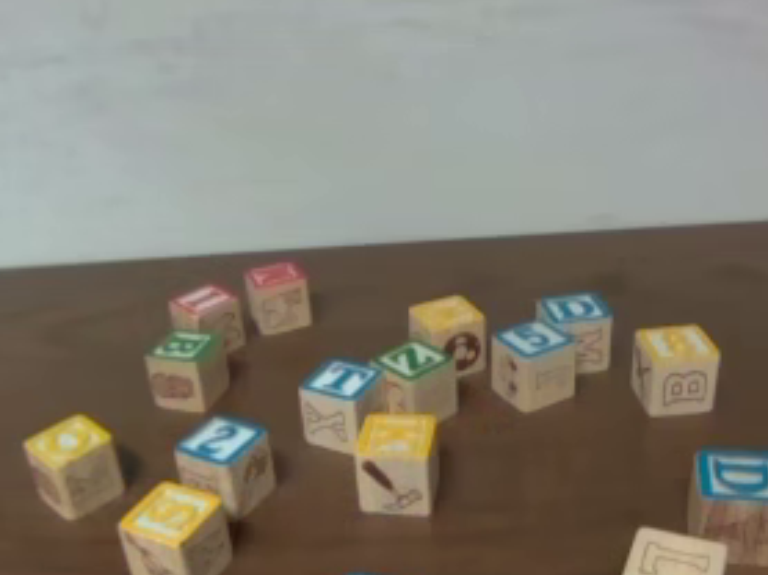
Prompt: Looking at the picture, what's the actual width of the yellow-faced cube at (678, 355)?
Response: 3.6 centimetres

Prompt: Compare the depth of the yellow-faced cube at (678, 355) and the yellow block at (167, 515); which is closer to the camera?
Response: the yellow block

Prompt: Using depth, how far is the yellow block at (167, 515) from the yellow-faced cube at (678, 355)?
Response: 23.7 centimetres

